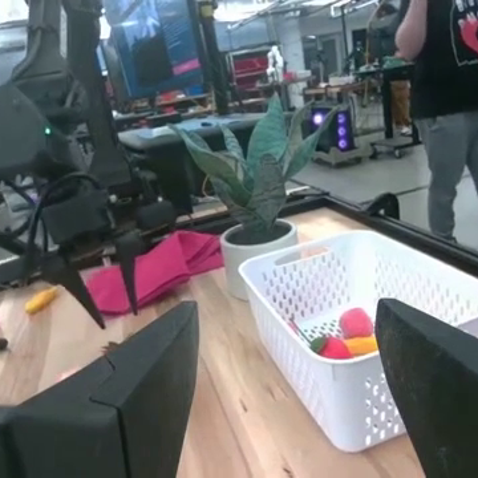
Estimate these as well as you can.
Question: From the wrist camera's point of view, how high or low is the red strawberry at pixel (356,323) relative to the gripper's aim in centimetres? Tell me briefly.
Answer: Move 16.2 centimeters down.

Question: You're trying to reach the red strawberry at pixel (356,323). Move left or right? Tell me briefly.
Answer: Pretty sure it's right.

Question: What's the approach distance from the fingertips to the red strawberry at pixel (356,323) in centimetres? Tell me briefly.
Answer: About 26.2 centimeters along the axis.

